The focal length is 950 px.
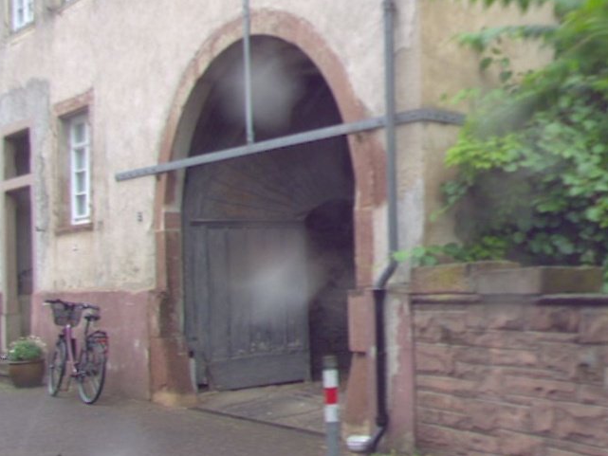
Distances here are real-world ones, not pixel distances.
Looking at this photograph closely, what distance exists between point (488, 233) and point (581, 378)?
87.6 inches

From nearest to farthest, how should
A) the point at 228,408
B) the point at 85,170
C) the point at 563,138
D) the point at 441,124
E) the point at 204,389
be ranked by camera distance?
the point at 563,138 → the point at 441,124 → the point at 228,408 → the point at 204,389 → the point at 85,170

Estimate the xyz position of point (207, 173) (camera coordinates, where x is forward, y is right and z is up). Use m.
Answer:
(11.35, -1.05, 0.60)

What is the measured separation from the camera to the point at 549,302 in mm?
5755

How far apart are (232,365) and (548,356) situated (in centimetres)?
607

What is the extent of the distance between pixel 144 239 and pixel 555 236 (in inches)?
218

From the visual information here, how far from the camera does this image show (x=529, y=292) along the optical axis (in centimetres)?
589

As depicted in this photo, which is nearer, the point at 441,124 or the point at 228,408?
the point at 441,124

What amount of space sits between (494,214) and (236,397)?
442cm

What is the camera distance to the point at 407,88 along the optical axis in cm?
753

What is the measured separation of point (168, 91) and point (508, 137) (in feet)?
16.0

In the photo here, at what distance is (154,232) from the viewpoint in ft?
37.1

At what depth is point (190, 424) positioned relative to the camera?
9545mm

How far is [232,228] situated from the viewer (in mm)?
11387

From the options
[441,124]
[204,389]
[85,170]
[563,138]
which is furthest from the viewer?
[85,170]

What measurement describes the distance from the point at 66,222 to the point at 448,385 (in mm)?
8190

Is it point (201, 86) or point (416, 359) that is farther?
point (201, 86)

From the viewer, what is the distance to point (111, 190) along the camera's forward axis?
1220cm

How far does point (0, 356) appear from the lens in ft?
48.9

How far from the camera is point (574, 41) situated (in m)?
4.22

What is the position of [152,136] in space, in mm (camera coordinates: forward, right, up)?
(11231, -1628, 976)

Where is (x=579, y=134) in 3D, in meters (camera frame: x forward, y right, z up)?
(7.23, 2.15, 0.73)

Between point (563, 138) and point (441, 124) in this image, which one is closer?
point (563, 138)
